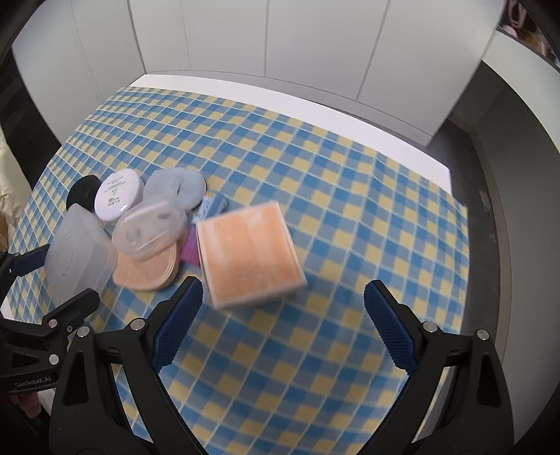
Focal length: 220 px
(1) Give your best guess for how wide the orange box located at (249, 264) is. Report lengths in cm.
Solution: 5.0 cm
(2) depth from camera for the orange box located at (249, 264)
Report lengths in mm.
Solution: 108 mm
